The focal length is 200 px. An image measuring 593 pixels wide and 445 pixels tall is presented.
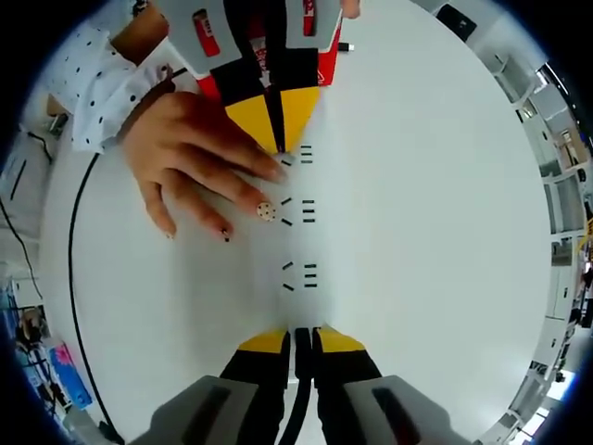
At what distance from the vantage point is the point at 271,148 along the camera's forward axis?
0.11m

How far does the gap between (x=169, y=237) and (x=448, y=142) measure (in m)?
0.27

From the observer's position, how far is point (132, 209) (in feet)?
0.41

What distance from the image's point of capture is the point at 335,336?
9.2 centimetres

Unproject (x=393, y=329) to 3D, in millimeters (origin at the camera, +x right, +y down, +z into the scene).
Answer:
(71, 73, 122)

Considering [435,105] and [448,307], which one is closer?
[448,307]

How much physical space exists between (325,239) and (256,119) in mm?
85

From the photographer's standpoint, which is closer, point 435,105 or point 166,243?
point 166,243

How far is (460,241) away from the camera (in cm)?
13.0

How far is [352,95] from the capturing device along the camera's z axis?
0.14 m

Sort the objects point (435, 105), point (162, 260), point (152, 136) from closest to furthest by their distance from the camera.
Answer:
point (152, 136)
point (162, 260)
point (435, 105)

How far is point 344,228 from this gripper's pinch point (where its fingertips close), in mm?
61

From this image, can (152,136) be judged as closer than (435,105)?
Yes

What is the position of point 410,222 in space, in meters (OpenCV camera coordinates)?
(0.084, -0.008, 0.130)

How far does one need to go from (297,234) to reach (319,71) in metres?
0.14

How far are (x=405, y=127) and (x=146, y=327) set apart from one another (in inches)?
11.36

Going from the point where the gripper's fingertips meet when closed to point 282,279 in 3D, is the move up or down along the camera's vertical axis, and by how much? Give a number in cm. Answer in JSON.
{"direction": "up", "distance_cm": 2.5}

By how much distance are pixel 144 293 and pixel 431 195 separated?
0.25 metres

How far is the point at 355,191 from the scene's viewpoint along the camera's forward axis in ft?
0.43

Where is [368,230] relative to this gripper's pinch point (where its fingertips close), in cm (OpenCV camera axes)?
(3.6, -5.7, 0.1)

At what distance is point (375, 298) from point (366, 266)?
0.079 ft

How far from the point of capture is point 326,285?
0.406ft

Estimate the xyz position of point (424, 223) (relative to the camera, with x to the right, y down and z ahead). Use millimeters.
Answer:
(98, -7, 130)

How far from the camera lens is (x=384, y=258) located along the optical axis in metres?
0.13

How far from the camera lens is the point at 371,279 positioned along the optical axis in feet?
0.41

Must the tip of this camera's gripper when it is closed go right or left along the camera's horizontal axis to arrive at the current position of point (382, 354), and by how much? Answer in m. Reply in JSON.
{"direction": "right", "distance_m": 0.053}

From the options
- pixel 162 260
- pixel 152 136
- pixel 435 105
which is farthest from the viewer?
pixel 435 105
